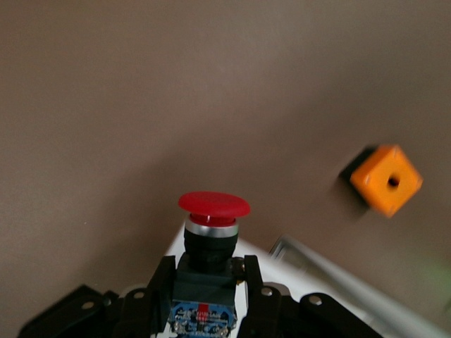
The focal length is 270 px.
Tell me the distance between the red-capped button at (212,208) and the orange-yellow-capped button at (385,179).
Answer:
roughly 355 millimeters
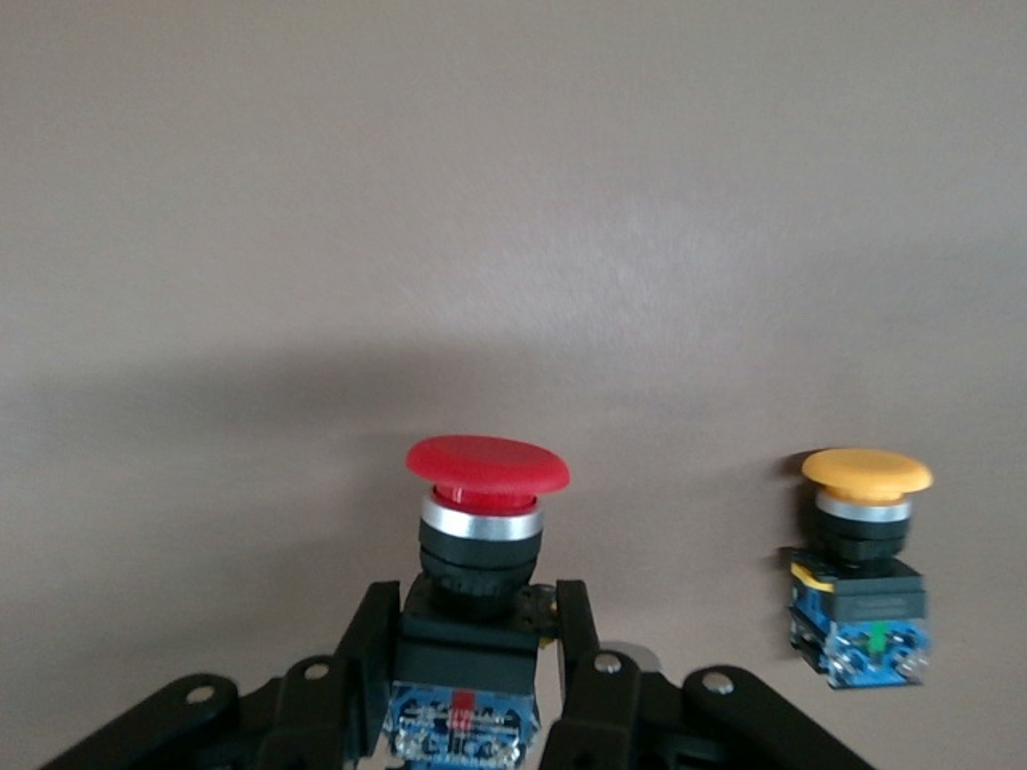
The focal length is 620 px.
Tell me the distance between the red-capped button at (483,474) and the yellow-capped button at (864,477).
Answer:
roughly 137 millimeters
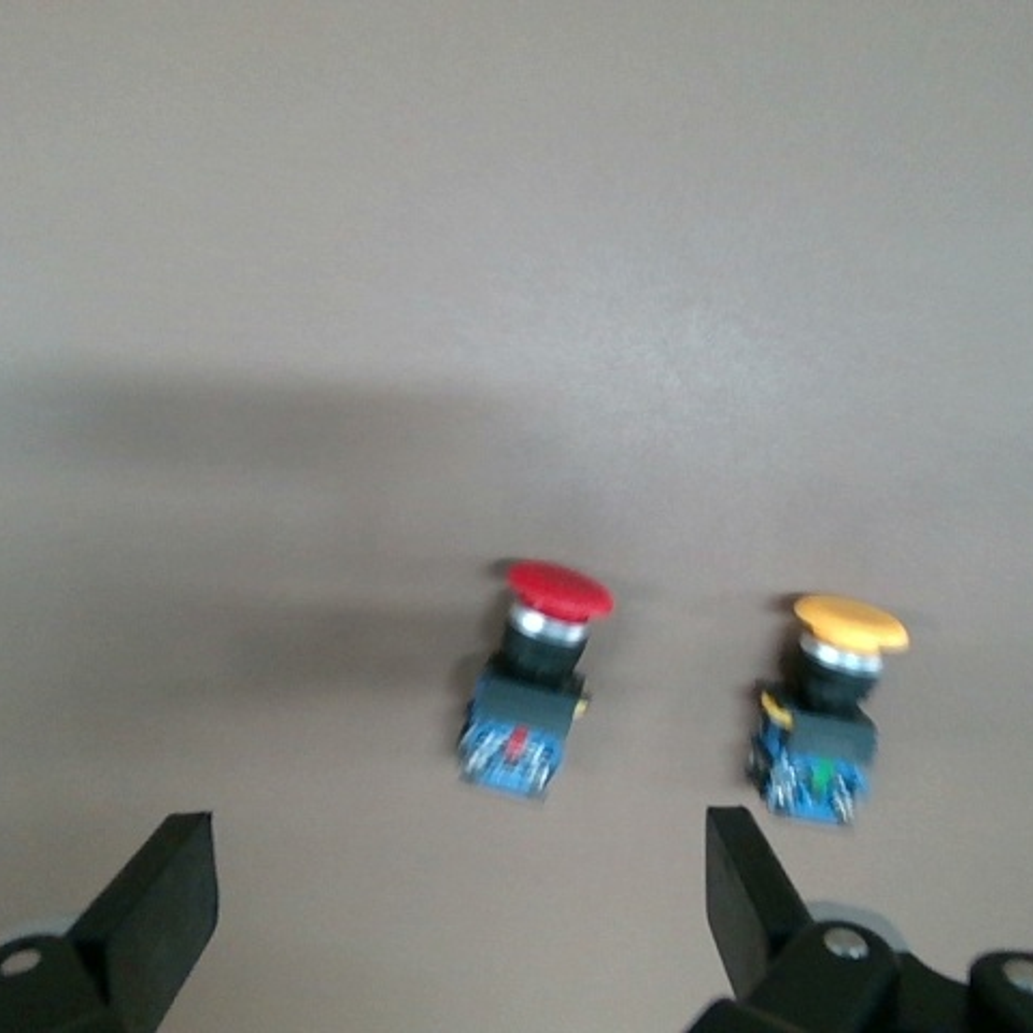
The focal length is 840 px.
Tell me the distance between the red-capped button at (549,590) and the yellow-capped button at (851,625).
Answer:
roughly 105 millimeters
